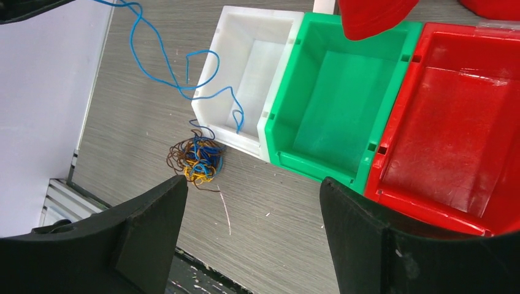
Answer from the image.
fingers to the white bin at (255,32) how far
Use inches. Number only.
11.7

